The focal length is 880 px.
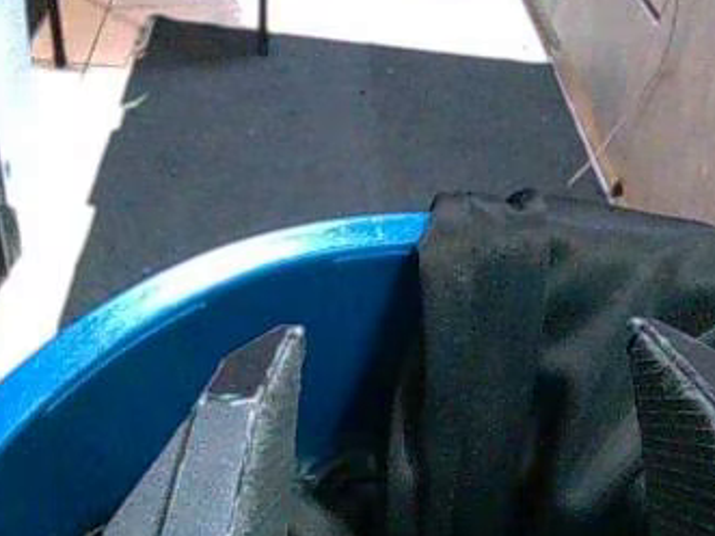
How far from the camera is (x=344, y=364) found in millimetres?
259

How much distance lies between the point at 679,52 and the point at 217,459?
132.4 centimetres

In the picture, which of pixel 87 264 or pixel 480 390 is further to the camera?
pixel 87 264

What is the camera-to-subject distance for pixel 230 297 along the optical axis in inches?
8.95

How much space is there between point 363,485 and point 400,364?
0.132 feet

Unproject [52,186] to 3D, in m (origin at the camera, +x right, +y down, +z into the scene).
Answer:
(-0.440, -0.117, 1.265)

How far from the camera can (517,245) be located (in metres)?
0.231

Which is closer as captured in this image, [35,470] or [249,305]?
[35,470]

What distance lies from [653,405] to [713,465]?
17mm

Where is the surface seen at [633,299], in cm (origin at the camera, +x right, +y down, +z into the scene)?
(7.3, 0.8, 23.4)

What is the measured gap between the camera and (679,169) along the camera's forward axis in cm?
124.3

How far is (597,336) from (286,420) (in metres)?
0.156

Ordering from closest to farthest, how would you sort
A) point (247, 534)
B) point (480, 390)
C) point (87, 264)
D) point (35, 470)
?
point (247, 534) < point (35, 470) < point (480, 390) < point (87, 264)

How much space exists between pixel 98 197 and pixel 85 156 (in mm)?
99

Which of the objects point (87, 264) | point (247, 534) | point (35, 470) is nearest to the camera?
point (247, 534)

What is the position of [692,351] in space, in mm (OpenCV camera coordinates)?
(37, 9, 98)

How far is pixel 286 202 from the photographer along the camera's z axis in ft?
4.326

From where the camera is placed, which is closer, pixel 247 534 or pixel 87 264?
pixel 247 534

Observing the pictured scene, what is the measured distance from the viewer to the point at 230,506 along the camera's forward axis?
0.077m

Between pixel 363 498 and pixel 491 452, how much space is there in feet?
0.157

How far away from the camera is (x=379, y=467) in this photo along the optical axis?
0.270 metres

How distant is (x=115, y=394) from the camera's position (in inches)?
8.03

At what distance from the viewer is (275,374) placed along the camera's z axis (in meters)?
0.094
